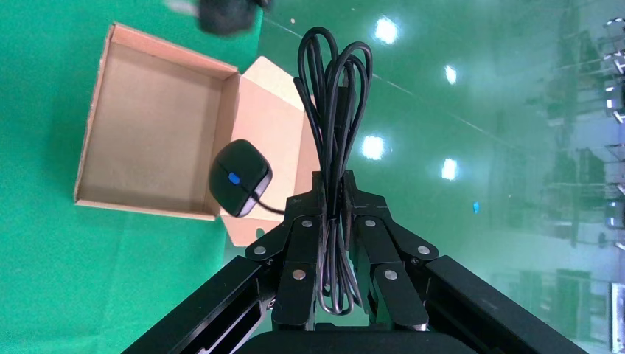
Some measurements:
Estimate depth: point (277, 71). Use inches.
22.3
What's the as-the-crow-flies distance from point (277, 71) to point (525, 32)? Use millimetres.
1263
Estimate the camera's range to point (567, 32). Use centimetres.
162.6
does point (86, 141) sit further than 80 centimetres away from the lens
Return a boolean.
false
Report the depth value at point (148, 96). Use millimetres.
463
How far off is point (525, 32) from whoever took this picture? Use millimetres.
1308
